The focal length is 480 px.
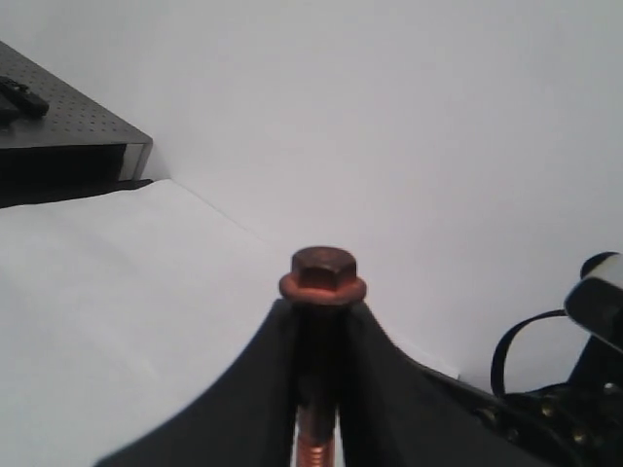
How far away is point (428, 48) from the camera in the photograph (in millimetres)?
584

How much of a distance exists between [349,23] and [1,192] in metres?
0.487

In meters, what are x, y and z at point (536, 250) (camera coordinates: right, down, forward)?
(0.269, 0.045, 0.579)

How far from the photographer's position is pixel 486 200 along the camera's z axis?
591 millimetres

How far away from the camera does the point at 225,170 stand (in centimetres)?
74.7

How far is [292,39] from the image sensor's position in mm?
656

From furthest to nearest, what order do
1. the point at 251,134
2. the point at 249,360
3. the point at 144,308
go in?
the point at 251,134 → the point at 144,308 → the point at 249,360

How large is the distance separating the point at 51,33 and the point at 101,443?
2.392ft

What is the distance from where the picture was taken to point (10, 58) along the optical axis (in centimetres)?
84.8

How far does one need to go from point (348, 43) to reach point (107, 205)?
394 mm

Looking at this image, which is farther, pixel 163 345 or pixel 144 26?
pixel 144 26

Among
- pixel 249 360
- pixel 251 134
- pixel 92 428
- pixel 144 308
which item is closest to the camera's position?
pixel 249 360

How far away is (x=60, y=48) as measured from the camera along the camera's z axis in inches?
32.85

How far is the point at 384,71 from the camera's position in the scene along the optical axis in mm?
613

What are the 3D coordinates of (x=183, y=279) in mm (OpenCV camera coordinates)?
(-159, 83, 594)

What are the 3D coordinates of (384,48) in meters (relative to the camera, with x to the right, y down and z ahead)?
(0.090, -0.207, 0.607)

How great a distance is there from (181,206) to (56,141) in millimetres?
190

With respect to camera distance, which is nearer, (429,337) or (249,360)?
(249,360)

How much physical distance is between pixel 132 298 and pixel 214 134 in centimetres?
30.5

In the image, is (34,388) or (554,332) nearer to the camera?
(34,388)

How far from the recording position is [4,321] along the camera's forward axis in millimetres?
435

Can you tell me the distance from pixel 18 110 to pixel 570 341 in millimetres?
775

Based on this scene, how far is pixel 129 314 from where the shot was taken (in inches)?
19.90
